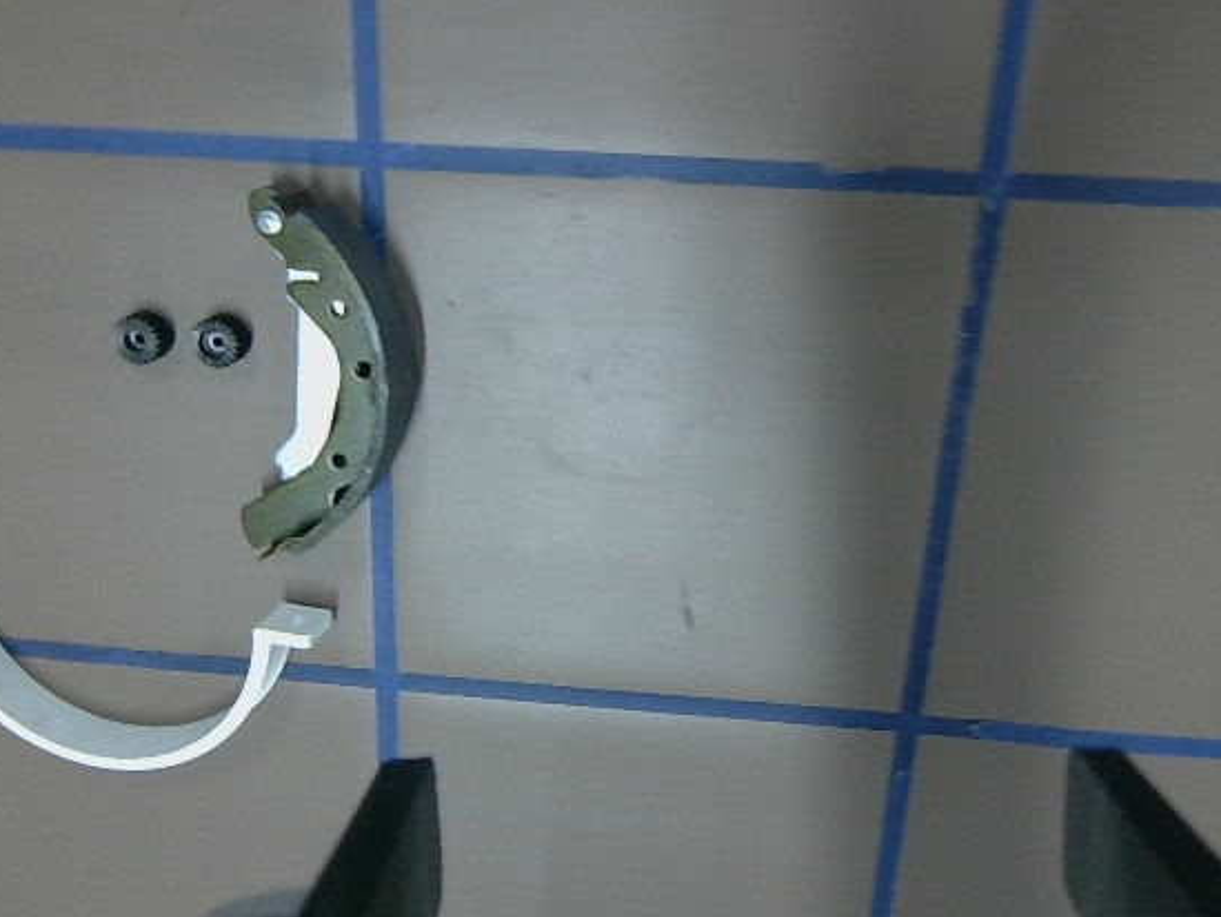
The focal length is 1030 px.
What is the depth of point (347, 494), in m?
0.45
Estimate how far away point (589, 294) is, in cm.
45.1
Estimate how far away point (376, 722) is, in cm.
51.3
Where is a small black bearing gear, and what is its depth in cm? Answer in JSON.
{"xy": [143, 334], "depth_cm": 45.1}
